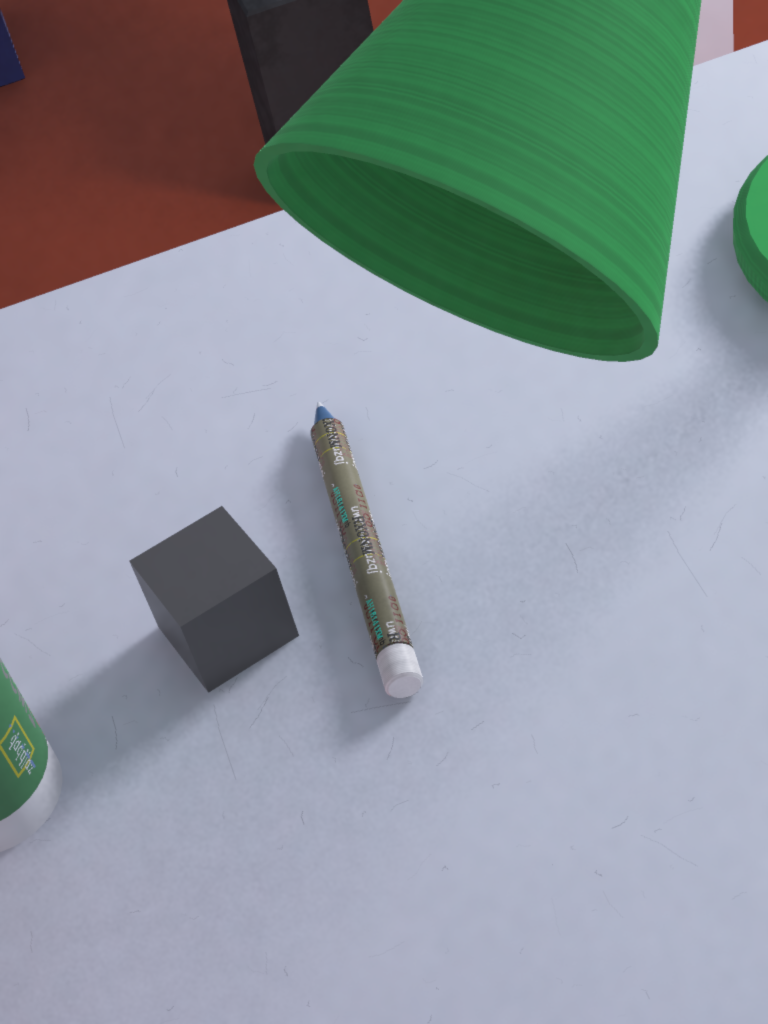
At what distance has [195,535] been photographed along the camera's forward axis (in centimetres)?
54.3

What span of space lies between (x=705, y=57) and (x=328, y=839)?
61.05 inches

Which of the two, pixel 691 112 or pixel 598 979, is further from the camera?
pixel 691 112

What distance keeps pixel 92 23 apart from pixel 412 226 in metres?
2.48

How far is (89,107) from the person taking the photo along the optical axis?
2526 mm

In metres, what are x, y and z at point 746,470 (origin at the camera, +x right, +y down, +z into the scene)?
(0.128, -0.015, 0.570)

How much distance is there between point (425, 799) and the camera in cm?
50.3

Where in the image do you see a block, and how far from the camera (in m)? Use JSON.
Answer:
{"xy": [215, 598], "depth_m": 0.523}

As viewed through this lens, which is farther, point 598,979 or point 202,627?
point 202,627

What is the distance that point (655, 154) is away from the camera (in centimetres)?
32.3

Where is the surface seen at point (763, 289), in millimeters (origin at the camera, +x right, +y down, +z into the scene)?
(144, -85, 616)

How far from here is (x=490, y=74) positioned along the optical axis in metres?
0.31

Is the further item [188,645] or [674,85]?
[188,645]

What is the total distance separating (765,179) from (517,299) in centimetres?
30.0

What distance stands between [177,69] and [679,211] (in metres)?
2.02

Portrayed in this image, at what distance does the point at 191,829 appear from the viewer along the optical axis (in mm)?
510

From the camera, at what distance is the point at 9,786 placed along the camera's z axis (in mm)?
500

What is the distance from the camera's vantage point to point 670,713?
0.51 meters
